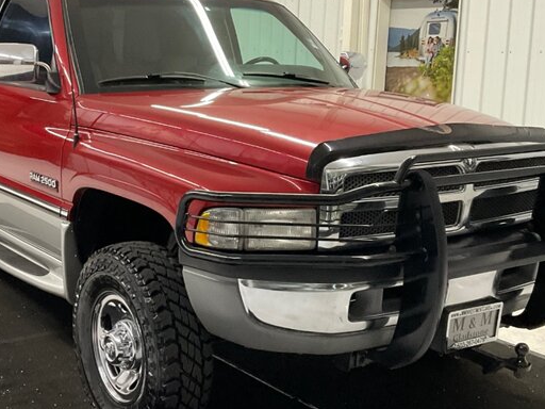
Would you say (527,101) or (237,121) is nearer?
(237,121)

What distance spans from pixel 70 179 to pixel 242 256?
1142 mm

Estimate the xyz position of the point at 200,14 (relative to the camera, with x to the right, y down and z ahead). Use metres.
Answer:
(-0.36, -0.95, 4.01)

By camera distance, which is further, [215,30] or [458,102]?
[458,102]

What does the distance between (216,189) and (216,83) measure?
44.3 inches

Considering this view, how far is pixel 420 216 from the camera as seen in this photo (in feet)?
8.58

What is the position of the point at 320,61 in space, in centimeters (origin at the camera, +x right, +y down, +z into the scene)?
(26, -78, 438)

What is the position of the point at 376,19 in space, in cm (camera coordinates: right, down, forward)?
(103, -184, 805)

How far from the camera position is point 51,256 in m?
3.65

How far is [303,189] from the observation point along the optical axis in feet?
8.45

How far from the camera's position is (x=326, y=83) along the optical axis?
4106 millimetres

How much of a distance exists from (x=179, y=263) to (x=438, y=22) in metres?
5.40

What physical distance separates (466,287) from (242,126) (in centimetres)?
97

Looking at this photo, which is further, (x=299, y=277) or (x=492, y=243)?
(x=492, y=243)

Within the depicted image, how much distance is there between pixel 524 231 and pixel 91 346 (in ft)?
5.84

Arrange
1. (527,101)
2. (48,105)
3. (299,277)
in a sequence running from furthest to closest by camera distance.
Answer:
(527,101)
(48,105)
(299,277)

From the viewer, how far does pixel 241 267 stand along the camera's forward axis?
100 inches

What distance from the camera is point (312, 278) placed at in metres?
2.54

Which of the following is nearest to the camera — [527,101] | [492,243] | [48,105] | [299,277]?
[299,277]

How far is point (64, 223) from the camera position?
11.4ft

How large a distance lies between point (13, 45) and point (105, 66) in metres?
0.41

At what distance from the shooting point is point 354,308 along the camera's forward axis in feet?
8.59

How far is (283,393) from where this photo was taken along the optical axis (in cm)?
366
